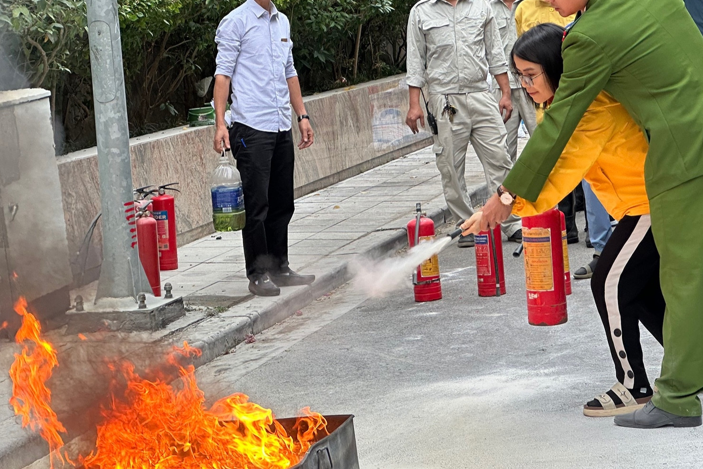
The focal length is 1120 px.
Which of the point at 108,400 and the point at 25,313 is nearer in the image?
the point at 108,400

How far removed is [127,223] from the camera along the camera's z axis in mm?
6805

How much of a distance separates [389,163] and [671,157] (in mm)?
9722

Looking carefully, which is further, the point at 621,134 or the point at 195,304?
the point at 195,304

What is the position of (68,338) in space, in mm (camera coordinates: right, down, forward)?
(-1641, 605, 6555)

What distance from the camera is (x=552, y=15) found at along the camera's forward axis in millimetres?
8102

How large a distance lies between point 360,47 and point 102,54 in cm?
872

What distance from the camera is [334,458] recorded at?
3981 mm

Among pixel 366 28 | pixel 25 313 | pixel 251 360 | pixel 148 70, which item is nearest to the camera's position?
pixel 25 313

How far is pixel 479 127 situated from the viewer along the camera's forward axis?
8.58 metres

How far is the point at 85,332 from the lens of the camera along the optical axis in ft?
22.1

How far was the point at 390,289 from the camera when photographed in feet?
25.6

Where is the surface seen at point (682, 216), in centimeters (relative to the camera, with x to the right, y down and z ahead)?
(126, -7, 424)

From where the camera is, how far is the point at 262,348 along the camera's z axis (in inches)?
263

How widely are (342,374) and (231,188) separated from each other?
202 cm

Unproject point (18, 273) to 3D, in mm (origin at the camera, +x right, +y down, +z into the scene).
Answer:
(-2003, 233, 6804)

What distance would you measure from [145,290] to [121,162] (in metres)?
0.82

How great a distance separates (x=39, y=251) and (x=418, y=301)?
2.43 meters

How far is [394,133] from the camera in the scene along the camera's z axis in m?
14.3

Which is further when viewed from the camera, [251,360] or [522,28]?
[522,28]

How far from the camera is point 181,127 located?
33.4ft

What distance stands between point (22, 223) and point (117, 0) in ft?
6.60

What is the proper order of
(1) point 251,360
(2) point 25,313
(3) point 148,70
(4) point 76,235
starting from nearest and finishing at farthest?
(2) point 25,313, (1) point 251,360, (4) point 76,235, (3) point 148,70
